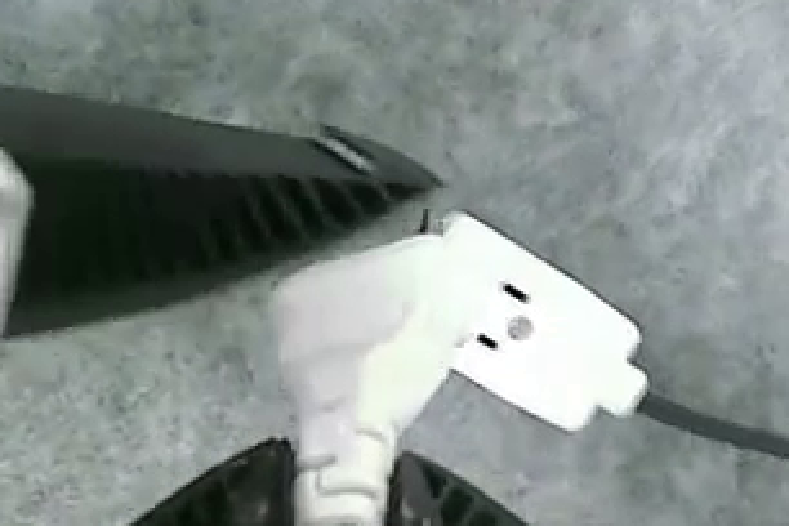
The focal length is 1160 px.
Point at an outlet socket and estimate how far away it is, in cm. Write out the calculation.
Location: (553, 339)
Endpoints: (489, 391), (564, 273)
Span in pixels = sqrt((564 - 489)^2 + (391 - 273)^2) = 140 px
Physical span ≈ 3.0 cm
Depth = focal length * physical span / span in pixels = 1160 * 3.0 / 140 = 24.9 cm
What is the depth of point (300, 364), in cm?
12.4
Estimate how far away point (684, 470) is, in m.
0.28
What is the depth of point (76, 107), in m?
0.13
